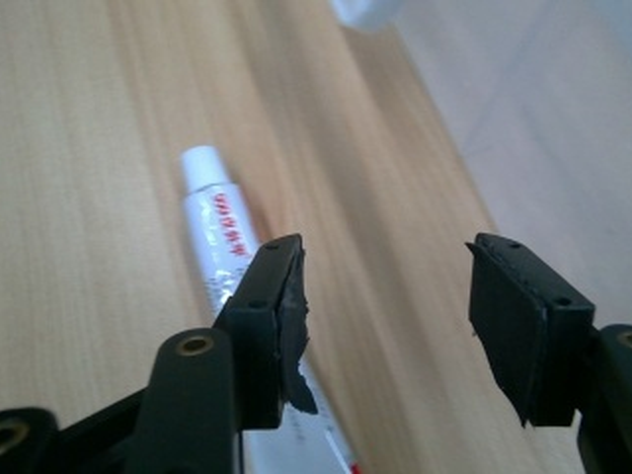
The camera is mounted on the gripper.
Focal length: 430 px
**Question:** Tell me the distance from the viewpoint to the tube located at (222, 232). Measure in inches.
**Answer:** 5.3 in

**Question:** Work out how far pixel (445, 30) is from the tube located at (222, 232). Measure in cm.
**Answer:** 13.5 cm

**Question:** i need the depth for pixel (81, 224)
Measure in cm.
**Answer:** 16.3 cm

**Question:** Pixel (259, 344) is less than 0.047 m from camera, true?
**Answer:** no

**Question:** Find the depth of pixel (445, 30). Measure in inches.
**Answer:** 7.3 in

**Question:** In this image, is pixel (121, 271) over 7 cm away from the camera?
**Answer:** yes

